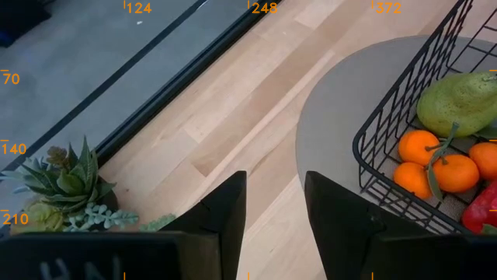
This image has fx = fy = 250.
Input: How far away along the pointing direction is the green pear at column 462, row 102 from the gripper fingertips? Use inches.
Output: 6.8
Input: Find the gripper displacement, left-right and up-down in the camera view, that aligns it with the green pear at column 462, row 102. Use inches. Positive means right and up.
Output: +8.7, +0.2
